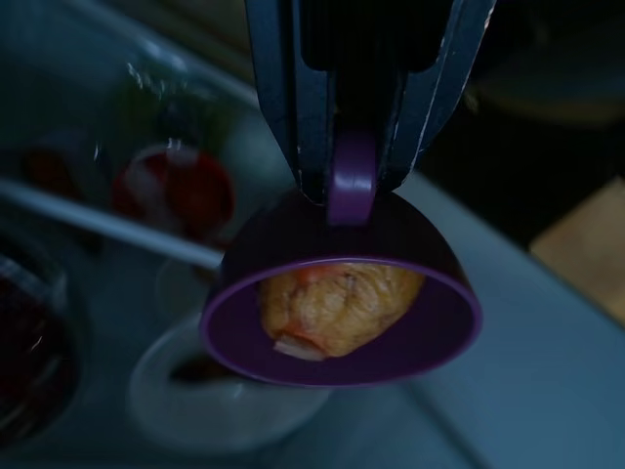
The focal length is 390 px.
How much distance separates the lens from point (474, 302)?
11.5cm

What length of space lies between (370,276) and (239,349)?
0.209ft

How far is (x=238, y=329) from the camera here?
0.158 m

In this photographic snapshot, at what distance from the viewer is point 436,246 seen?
0.111m

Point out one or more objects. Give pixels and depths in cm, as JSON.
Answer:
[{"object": "purple cup", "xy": [430, 318], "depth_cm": 15.5}]

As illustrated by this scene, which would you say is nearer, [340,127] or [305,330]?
[340,127]

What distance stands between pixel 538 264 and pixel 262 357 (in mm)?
234

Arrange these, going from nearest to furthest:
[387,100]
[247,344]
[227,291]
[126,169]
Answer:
[387,100]
[227,291]
[247,344]
[126,169]

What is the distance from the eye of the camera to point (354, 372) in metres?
0.167

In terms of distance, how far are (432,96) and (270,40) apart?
0.099 ft

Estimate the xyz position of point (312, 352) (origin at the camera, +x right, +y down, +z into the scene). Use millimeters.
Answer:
(0, 41, 149)

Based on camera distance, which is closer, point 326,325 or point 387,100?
point 387,100

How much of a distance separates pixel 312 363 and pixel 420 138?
4.72 inches

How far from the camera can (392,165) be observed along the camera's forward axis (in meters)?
0.087

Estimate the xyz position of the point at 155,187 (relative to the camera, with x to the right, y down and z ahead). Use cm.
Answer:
(-18.0, -6.5, 44.5)

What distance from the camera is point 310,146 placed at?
78mm

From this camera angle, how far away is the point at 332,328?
14.2 centimetres

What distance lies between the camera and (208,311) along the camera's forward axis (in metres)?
0.116
